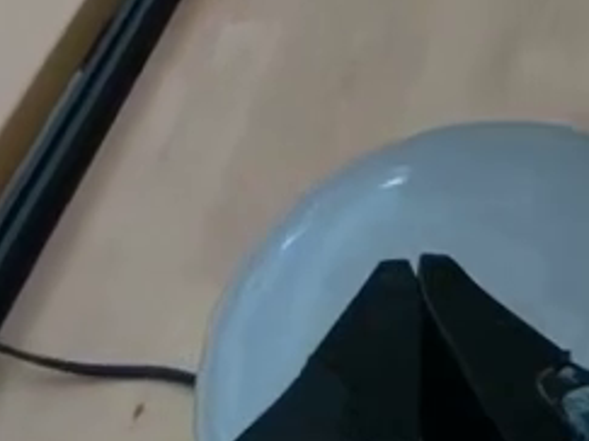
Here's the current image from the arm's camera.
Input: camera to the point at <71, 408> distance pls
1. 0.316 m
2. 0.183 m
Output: 1. 0.316 m
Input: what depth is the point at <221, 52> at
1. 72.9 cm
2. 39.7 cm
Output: 2. 39.7 cm
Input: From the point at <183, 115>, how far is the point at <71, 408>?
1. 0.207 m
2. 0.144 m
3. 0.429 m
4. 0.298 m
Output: 2. 0.144 m
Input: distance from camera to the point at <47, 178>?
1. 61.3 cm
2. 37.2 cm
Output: 2. 37.2 cm
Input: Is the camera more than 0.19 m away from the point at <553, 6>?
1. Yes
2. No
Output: 1. Yes
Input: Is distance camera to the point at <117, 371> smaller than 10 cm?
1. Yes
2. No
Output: 2. No
